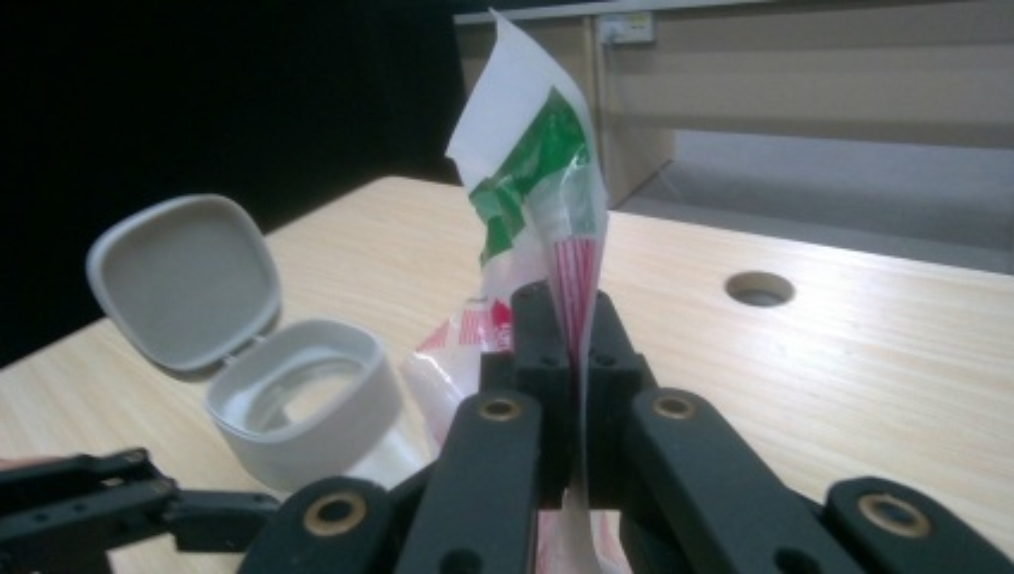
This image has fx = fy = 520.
From where this photo was taken, how far away is the lid @ (180, 266)? (in m)

0.241

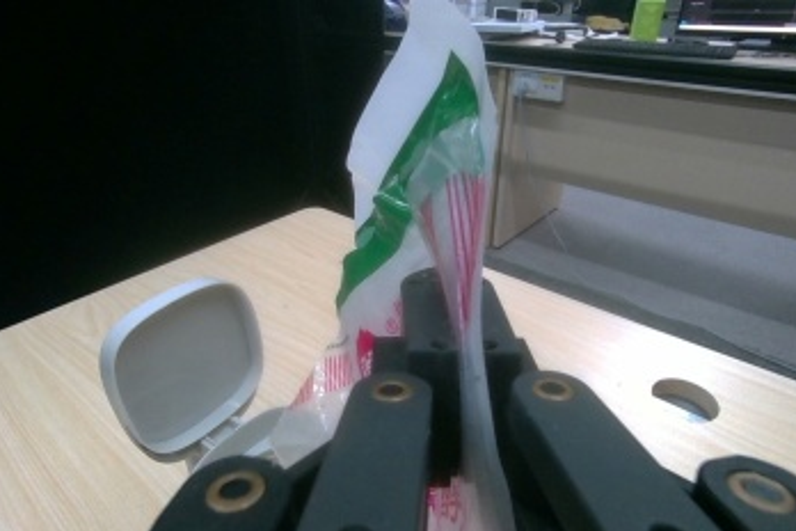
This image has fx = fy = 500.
From where this photo was taken, how far away is the lid @ (181, 349)? (in m)

0.227

